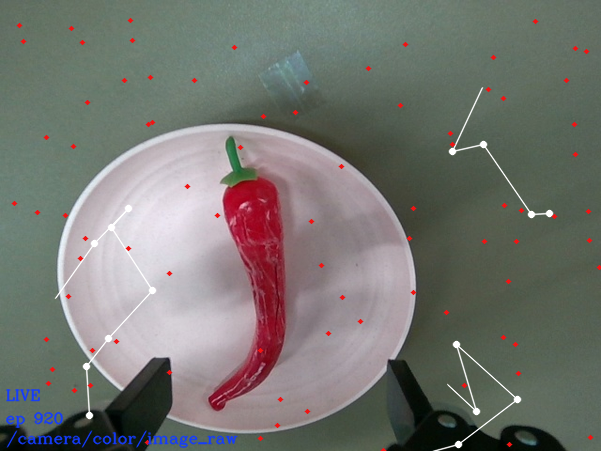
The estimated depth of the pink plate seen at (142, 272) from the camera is 21.4 centimeters.
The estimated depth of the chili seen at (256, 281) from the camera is 19.0 centimeters.
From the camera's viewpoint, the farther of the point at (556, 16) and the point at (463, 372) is the point at (463, 372).
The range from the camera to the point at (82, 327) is 20.5 centimeters.
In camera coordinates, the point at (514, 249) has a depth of 22.0 centimeters.
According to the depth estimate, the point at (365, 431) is 27.4 centimeters from the camera.
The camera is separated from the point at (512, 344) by 24.6 centimeters.
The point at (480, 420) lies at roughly 27.1 centimeters from the camera.
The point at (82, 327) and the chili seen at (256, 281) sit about 10.6 centimeters from each other.
